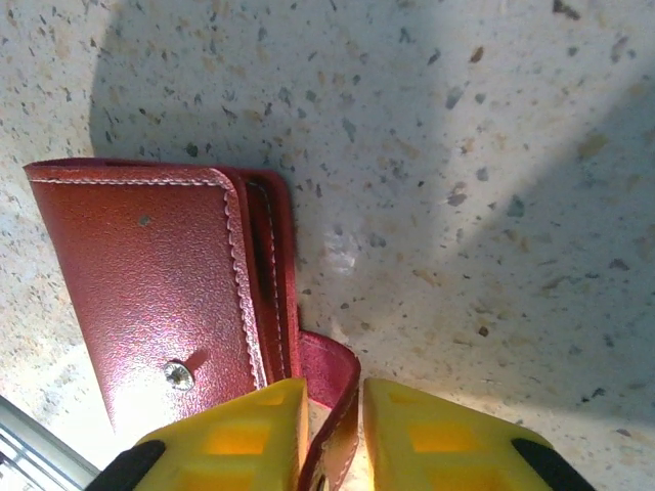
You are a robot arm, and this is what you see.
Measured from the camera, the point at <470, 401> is nine centimetres away.
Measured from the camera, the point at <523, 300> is seven centimetres away.
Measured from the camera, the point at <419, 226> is eight centimetres away.
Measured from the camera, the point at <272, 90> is eight centimetres away.
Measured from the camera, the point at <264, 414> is seven centimetres away.
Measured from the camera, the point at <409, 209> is eight centimetres away.
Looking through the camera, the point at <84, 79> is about ten centimetres away.
